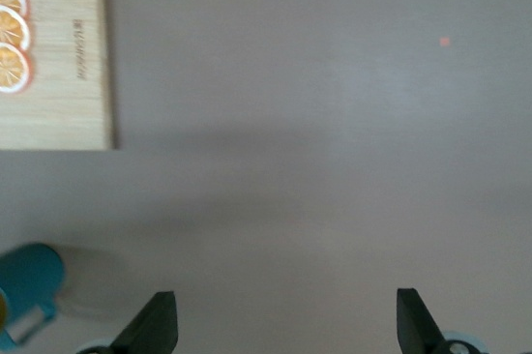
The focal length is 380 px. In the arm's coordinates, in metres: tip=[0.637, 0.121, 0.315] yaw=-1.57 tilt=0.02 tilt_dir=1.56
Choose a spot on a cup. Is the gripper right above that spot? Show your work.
Cup: pixel (26, 292)
Spot straight below the gripper: (306, 178)
Gap right in the picture: about -0.322 m
Gap up in the picture: about -0.120 m
Picture right, in the arm's axes = (cos(yaw), sin(yaw)) = (cos(-1.57), sin(-1.57)) = (0.001, -1.000)
Picture up, in the arm's axes = (-sin(yaw), cos(yaw)) = (1.000, 0.001)
Move = gap right * picture right + gap up * picture up = -0.322 * (0.001, -1.000) + (-0.120) * (1.000, 0.001) = (-0.120, 0.322) m
Goal = tip + move = (0.637, 0.121) + (-0.120, 0.322) = (0.517, 0.443) m
Distance to move = sqrt((-0.120)^2 + 0.322^2) = 0.344 m
Lined up (within 0.02 m)? 0.344 >= 0.02, so no
